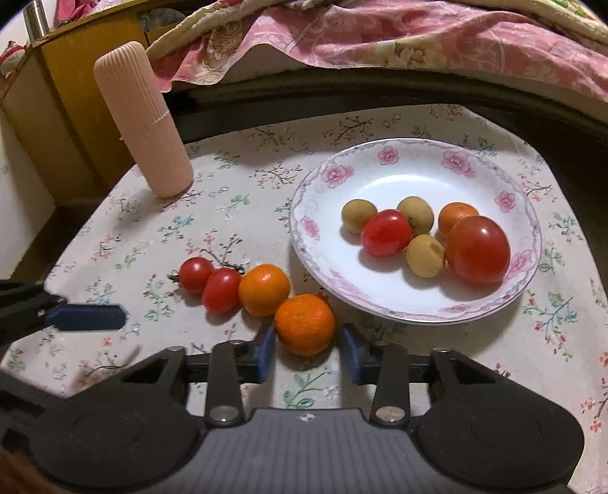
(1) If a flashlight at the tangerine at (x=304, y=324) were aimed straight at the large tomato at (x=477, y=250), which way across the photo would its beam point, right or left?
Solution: right
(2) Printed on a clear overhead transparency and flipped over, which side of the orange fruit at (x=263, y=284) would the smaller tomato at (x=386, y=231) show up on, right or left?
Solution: left
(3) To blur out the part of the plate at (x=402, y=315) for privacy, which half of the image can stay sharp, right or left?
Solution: left
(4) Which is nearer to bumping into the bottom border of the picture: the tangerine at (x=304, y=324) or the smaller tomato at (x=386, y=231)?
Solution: the tangerine
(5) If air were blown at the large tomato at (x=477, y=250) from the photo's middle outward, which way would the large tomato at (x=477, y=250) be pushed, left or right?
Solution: right
